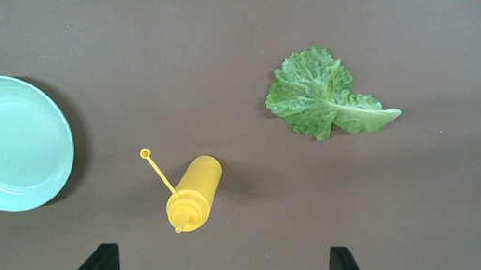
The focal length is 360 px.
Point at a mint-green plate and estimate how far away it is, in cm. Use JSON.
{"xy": [12, 140], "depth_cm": 52.5}
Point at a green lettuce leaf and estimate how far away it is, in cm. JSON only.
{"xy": [311, 95], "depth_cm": 48.7}
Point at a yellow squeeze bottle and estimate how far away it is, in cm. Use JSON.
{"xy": [191, 199], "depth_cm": 38.5}
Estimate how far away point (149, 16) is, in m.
0.490
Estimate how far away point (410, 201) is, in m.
0.531
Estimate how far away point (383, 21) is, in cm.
48.3
